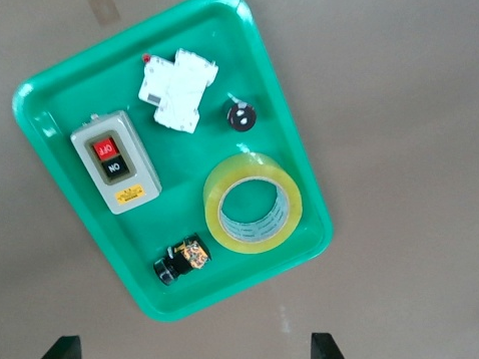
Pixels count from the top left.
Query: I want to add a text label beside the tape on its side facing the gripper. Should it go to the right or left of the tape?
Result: left
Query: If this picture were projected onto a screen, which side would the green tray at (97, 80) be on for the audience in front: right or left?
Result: left
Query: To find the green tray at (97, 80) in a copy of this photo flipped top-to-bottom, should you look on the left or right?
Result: left
